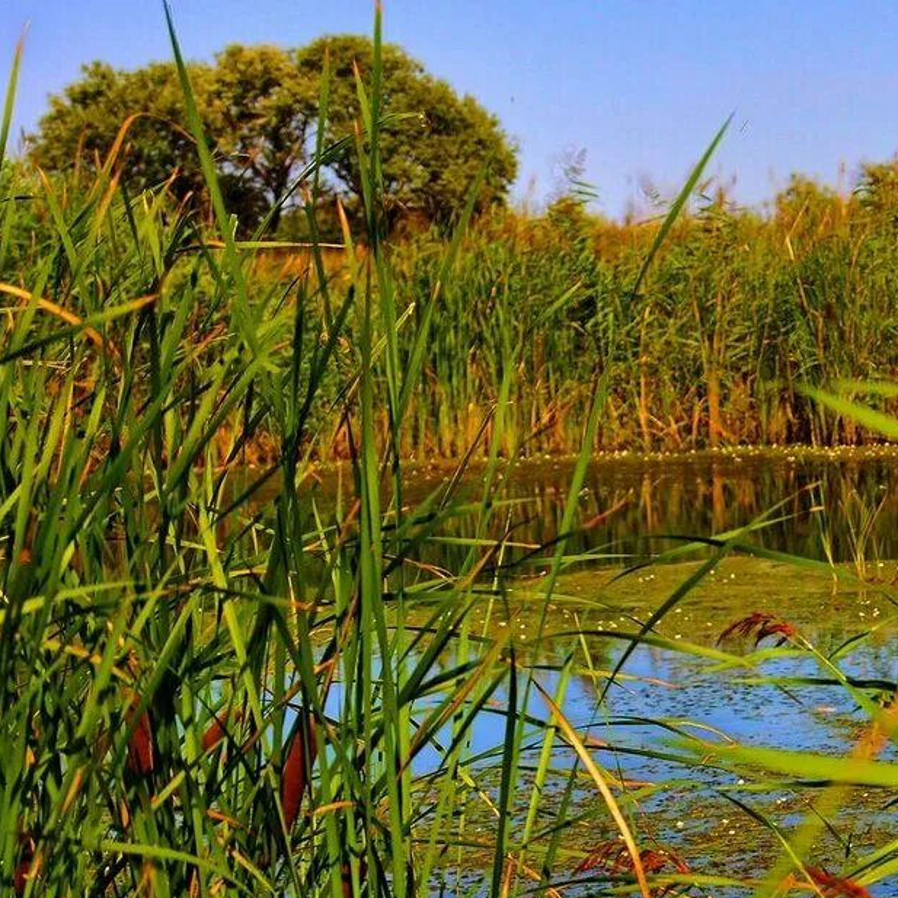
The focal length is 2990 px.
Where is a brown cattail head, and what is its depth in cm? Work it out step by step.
Pixel: (297, 770)
Opposite edges: (284, 831), (309, 713)
Size in pixels = √((309 - 284)² + (831 - 713)²) = 121 px
Real size ≈ 15.0 cm
Distance from the camera = focal length × real size / size in pixels = 2990 × 15.0 / 121 = 370.7 cm
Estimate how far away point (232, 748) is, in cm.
372.6
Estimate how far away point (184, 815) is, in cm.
371.8
